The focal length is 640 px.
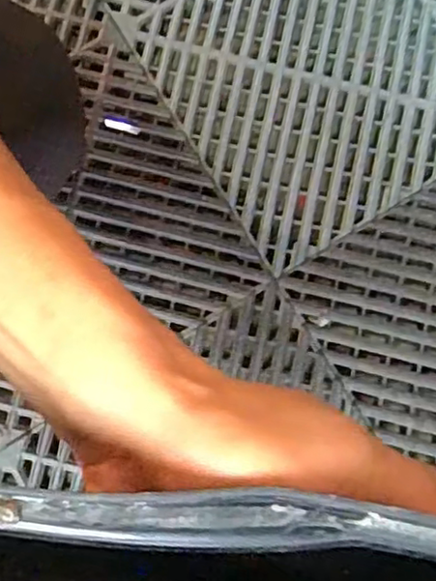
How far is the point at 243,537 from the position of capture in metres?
0.182

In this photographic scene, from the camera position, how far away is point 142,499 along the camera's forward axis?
0.181m

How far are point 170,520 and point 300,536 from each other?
0.033 m

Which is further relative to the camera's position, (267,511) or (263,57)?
(263,57)

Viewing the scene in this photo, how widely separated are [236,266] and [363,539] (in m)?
0.258

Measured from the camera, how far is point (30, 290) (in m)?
0.206

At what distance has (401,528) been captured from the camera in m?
0.181

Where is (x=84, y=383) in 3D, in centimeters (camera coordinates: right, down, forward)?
(-4.3, 2.9, 20.5)

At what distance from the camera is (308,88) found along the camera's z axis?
1.423 ft

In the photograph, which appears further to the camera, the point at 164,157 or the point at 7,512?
the point at 164,157

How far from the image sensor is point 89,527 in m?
0.180

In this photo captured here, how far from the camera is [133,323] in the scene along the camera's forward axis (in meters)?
0.208

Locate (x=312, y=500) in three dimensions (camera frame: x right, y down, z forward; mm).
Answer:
(23, 53, 182)

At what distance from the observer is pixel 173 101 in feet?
1.389

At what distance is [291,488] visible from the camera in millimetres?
182

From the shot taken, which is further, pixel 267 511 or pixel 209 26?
pixel 209 26

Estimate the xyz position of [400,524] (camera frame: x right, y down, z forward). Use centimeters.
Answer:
(4.4, 5.7, 18.1)

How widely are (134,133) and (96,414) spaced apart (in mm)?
256

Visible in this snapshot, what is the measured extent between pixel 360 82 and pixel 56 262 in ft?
1.019

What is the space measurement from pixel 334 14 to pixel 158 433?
36.1 centimetres

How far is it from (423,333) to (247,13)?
24.6 centimetres
